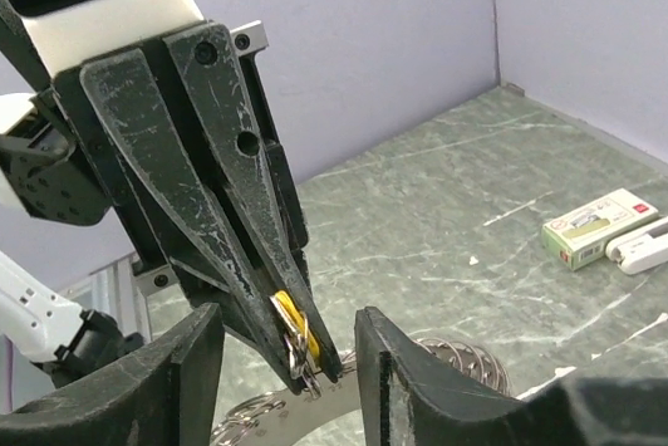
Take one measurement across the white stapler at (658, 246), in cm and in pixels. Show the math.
True span ≈ 4.4 cm
Edges: (649, 224), (664, 261)
Apparent span = √((664 - 649)² + (261 - 224)²) = 40 px
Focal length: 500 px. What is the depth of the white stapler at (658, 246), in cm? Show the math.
Depth = focal length × true span / apparent span = 500 × 4.4 / 40 = 55.0 cm
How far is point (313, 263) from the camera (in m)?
0.72
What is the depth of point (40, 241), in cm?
79.6
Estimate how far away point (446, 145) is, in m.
0.81
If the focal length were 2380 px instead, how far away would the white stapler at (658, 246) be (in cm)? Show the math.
Depth = focal length × true span / apparent span = 2380 × 4.4 / 40 = 261.8 cm
